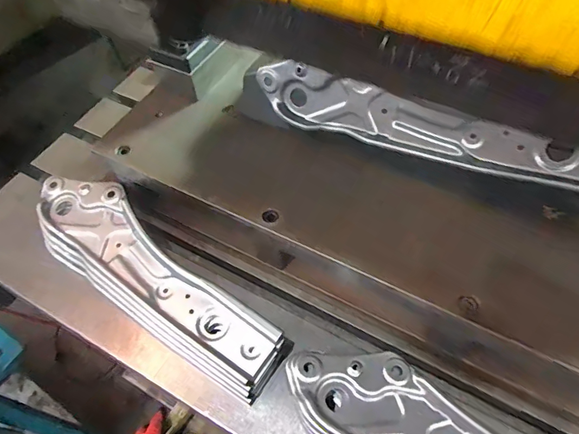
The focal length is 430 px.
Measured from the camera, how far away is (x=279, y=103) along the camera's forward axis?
0.579m

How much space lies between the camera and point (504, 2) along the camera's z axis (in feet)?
0.410

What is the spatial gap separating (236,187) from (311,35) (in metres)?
0.212

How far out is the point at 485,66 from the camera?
364 millimetres

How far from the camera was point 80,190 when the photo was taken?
26.40 inches

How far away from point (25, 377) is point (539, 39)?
68.66 inches

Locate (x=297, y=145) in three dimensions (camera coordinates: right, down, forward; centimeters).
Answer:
(1.2, -10.2, 61.6)

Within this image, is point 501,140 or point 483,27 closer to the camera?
point 483,27

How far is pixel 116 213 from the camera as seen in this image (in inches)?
25.23

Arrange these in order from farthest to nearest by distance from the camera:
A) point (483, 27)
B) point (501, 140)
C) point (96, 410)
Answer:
point (96, 410) → point (501, 140) → point (483, 27)

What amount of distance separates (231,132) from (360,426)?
1.317 feet

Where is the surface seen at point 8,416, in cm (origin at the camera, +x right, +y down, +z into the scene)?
(-58.9, 41.9, 90.6)

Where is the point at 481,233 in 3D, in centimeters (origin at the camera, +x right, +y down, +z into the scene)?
(22.7, 2.0, 51.4)

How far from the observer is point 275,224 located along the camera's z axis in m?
0.534

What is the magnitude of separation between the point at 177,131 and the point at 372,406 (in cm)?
47.2

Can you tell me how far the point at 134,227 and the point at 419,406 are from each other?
0.441 meters

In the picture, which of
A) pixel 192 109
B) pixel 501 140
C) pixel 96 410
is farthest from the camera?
pixel 96 410

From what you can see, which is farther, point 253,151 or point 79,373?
point 79,373

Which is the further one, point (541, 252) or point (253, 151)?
point (253, 151)

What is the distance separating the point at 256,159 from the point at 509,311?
1.160 feet

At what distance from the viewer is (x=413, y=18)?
14.2 cm

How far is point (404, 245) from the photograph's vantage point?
0.526 meters

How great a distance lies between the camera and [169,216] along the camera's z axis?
66.1cm
